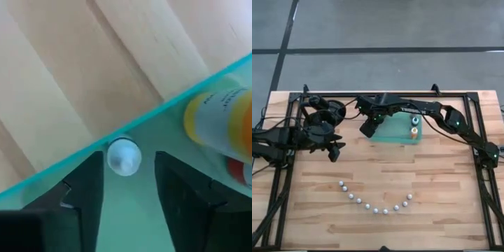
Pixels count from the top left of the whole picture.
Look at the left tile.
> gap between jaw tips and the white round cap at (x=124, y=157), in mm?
7
